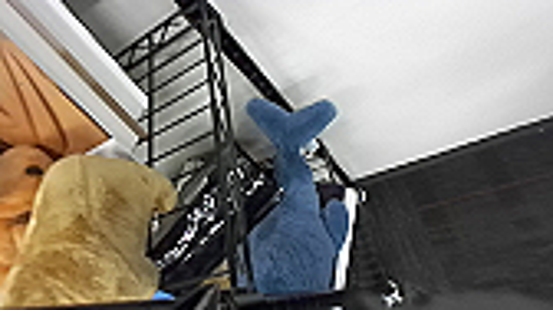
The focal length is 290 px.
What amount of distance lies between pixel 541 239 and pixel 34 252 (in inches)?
46.65

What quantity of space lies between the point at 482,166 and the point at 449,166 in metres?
0.095

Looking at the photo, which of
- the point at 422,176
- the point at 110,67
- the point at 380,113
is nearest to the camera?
the point at 110,67

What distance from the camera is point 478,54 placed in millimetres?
612

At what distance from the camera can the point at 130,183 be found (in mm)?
242

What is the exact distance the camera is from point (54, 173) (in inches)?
8.93

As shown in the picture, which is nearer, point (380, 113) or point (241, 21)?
point (241, 21)

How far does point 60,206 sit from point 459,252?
1.087 meters

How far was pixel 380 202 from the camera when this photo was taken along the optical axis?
1.094m

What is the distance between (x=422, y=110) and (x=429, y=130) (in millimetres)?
125

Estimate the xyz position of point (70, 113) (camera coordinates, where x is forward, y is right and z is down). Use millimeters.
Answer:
(273, -189, -42)

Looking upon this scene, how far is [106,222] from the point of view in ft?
0.716

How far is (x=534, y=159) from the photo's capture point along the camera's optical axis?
0.902 meters

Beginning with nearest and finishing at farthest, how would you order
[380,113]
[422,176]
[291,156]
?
[291,156] → [380,113] → [422,176]

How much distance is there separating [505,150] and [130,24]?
1133mm

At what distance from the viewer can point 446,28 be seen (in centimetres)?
54.4

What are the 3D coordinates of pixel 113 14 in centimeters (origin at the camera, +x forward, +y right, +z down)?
(41.9, -22.7, -20.9)

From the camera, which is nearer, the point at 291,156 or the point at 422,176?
the point at 291,156

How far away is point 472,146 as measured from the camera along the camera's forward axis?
0.954m

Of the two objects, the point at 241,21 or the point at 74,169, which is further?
the point at 241,21

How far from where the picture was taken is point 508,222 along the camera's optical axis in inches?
35.10

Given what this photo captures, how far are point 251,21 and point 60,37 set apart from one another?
0.903 feet

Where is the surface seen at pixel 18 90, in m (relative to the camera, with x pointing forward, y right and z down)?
(0.257, -0.226, -0.060)
